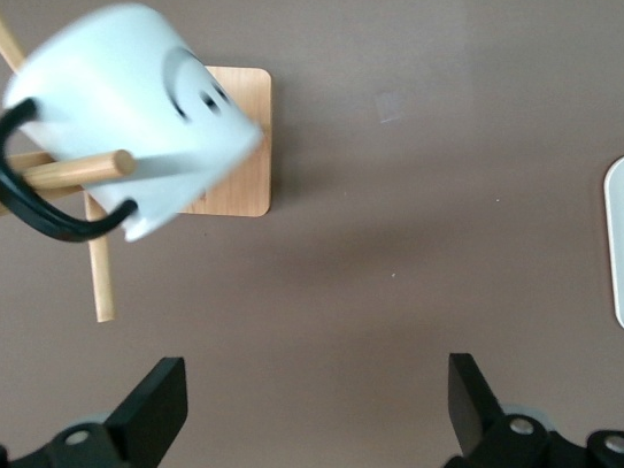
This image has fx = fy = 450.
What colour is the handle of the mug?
The mug's handle is black.
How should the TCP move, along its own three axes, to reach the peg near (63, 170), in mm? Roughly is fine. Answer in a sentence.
Move the gripper 98 millimeters to the left, 72 millimeters up and 11 millimeters forward.
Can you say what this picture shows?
It shows a pale mug with a simple face on it hanging on a wooden mug rack, seen from above a brownish-grey surface with two black gripper fingers at the bottom.
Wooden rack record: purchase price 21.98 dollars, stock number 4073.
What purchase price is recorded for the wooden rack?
21.98 dollars
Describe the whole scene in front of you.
A light-coloured mug hangs on a wooden rack with several pegs and a square base at the upper left. The rest of the view is mostly a plain brownish-grey surface, with part of a white, rounded-corner object at the right edge. My two black gripper fingers reach in from the bottom corners.
